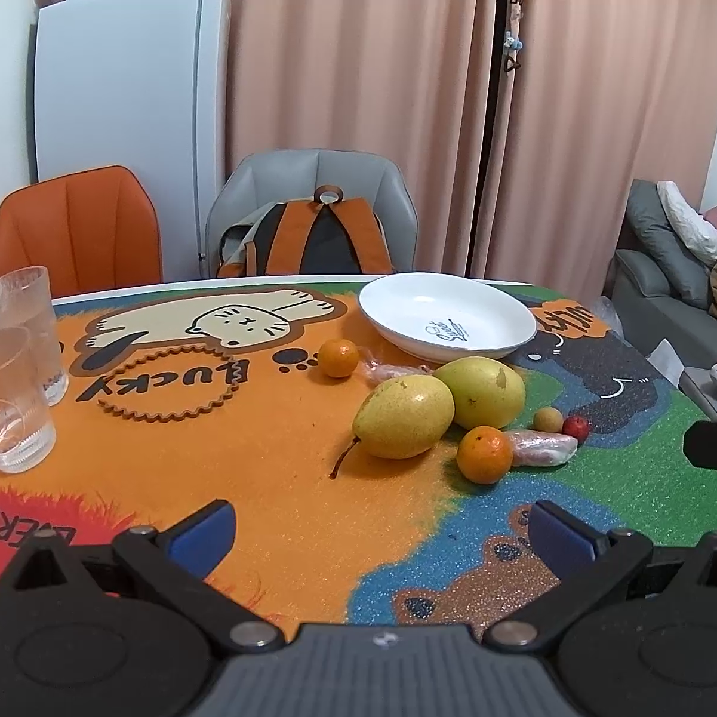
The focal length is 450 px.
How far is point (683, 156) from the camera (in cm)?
176.2
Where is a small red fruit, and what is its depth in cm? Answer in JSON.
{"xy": [575, 427], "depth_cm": 37.4}
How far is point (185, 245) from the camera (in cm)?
110.4
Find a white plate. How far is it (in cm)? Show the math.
Position in the image: (440, 319)
Edges: (361, 308), (536, 330)
Span in the image = √((536 - 361)² + (330 - 308)²) = 176 px
Real span ≈ 20.0 cm
Distance = focal length × real span / span in the image = 450 × 20.0 / 176 = 51.1 cm
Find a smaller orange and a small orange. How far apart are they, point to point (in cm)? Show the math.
Smaller orange: pixel (337, 359), depth ≈ 41.6 cm
Small orange: pixel (483, 457), depth ≈ 31.7 cm
Gap across the image ≈ 14.1 cm
Depth gap = 41.6 - 31.7 = 9.9 cm
Total distance = √(gap across the image² + depth gap²) = √(14.1² + 9.9²) = 17.2 cm
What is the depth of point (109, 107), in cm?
81.3
